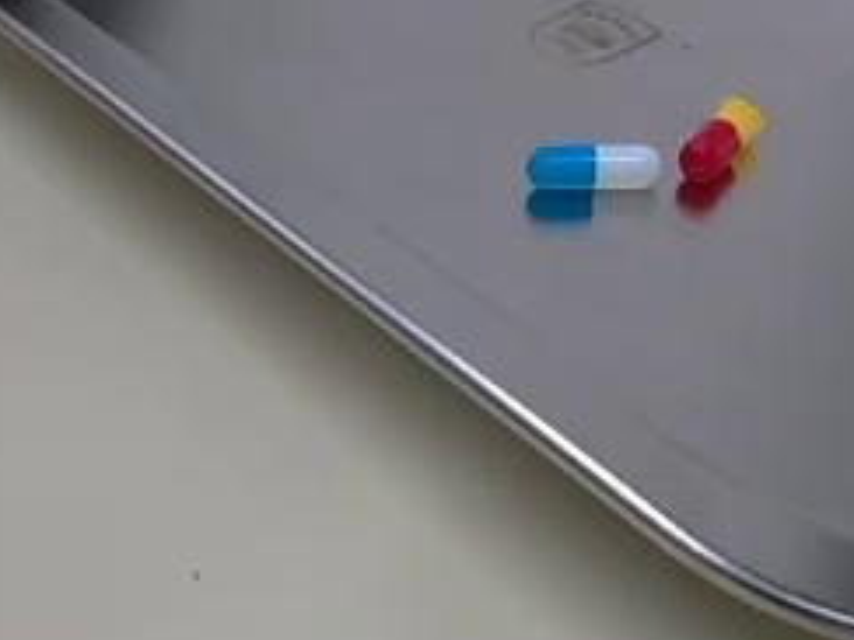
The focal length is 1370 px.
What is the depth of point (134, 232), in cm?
23.1
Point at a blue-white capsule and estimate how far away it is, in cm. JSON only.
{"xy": [558, 162], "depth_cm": 22.2}
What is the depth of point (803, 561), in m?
0.137
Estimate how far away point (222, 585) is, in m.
0.174
